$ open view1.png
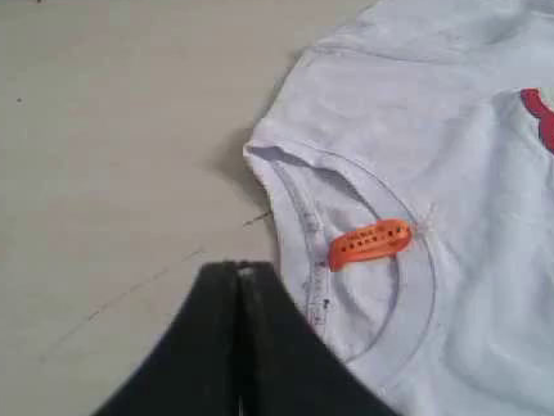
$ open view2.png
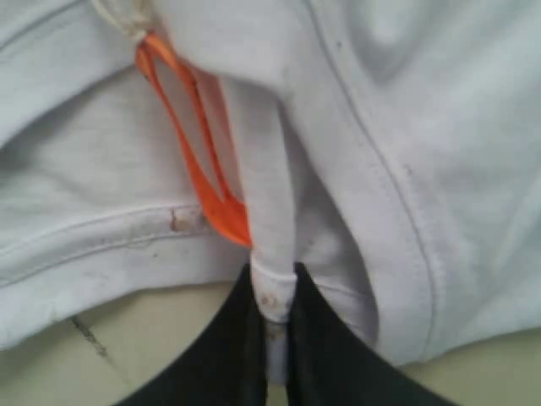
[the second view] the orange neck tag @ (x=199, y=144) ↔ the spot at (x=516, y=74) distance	8.9 centimeters
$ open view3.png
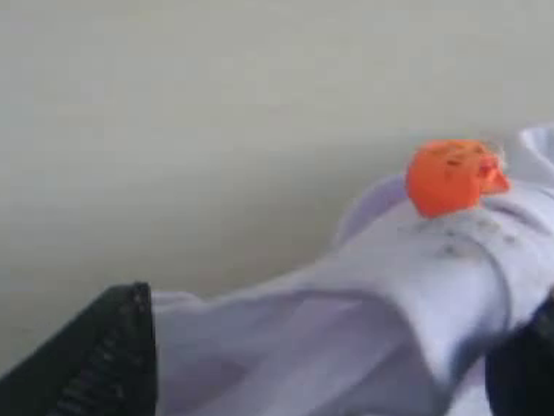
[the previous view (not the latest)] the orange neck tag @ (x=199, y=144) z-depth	11.3 centimeters
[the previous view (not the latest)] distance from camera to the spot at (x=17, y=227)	11.5 centimeters
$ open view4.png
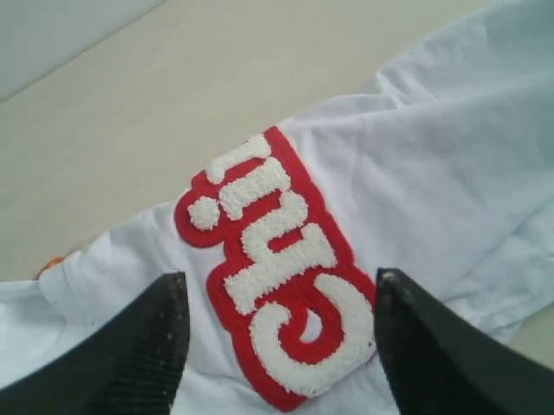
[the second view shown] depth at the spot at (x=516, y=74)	11.5 centimeters
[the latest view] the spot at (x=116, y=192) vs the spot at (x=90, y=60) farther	the spot at (x=90, y=60)
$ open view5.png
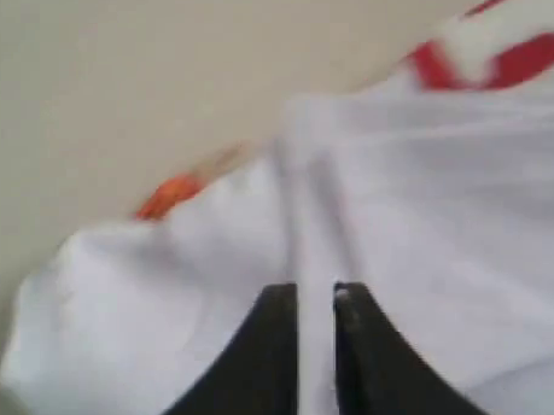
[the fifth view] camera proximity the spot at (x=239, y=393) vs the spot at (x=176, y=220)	the spot at (x=239, y=393)
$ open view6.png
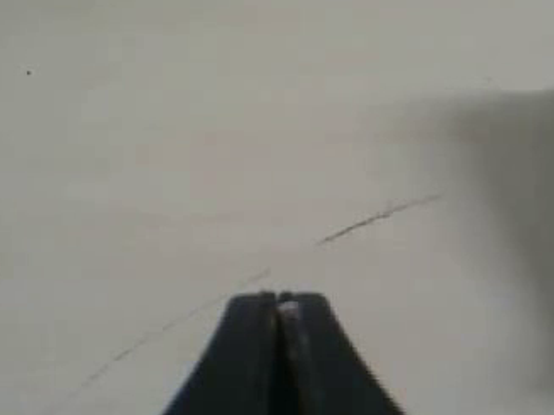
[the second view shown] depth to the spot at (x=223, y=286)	12.6 centimeters
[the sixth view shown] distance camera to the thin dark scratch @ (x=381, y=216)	39.8 centimeters
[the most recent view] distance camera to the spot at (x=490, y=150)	43.1 centimeters
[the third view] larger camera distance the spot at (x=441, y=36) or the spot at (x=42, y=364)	the spot at (x=441, y=36)
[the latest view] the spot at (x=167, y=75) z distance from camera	50.8 centimeters
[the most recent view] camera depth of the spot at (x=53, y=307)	36.8 centimeters
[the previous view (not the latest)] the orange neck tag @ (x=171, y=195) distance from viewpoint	26.4 centimeters
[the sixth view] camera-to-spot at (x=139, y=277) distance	37.9 centimeters
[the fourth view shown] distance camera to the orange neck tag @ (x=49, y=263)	32.1 centimeters
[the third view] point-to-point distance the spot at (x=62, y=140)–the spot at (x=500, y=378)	24.1 centimeters
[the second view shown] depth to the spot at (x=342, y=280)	12.2 centimeters
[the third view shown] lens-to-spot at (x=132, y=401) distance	11.0 centimeters
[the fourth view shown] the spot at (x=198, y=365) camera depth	27.1 centimeters
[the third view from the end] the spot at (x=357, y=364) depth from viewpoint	24.9 centimeters
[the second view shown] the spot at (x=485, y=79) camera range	11.5 centimeters
